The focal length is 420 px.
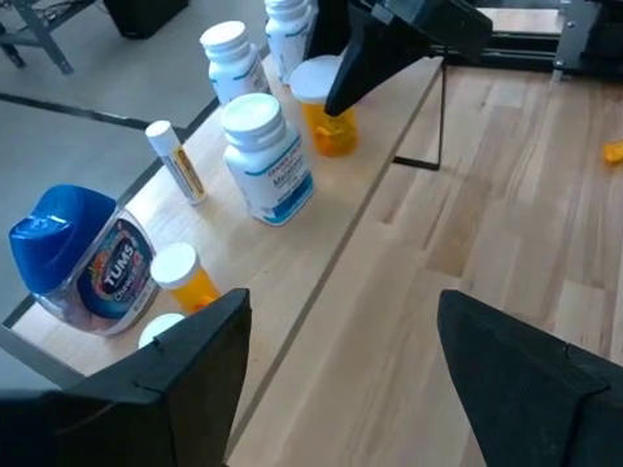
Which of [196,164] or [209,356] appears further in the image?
[196,164]

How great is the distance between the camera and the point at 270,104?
27.3cm

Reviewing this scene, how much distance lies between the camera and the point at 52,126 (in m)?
2.48

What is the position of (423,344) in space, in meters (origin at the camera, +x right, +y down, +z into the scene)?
(0.104, 0.103, 0.386)

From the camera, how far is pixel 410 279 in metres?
0.43

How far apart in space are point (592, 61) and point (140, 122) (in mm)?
2267

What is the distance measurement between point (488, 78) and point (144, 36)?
122.27 inches

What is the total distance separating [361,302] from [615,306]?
0.755 ft

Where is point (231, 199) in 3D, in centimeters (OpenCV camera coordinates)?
(-6.4, -2.8, 34.0)

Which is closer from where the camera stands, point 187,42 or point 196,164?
point 196,164

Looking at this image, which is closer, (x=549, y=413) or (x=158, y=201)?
(x=549, y=413)

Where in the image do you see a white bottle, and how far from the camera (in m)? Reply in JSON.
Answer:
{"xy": [270, 158], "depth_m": 0.278}

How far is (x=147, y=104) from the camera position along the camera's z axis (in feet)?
8.11

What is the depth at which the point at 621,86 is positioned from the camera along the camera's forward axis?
554mm

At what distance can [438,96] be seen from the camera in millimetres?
618

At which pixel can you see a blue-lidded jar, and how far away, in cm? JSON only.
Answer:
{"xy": [79, 260], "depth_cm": 23.5}

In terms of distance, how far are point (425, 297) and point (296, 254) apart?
0.18m

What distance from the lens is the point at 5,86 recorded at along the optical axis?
296.1 centimetres

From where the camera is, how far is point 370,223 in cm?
49.1
